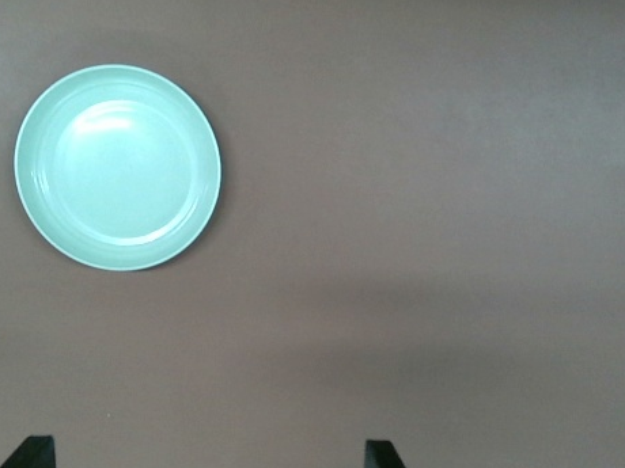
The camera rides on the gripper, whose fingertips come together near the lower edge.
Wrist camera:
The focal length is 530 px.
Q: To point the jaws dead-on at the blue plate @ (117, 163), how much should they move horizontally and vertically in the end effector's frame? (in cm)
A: Left: 11.9 centimeters, up: 11.4 centimeters
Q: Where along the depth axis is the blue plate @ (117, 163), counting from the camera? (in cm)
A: 53.0 centimeters
